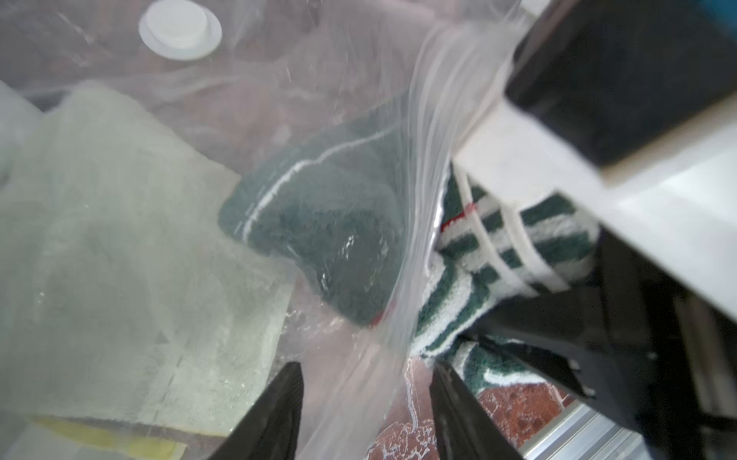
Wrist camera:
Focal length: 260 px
Going by the hand-eye camera, the hand must shift toward the striped towel near (x=464, y=289) up.
The forward distance from the fingertips along the approach axis to the striped towel near (x=464, y=289) is 1 in.
To reach the striped towel near (x=464, y=289), the hand has to go right.
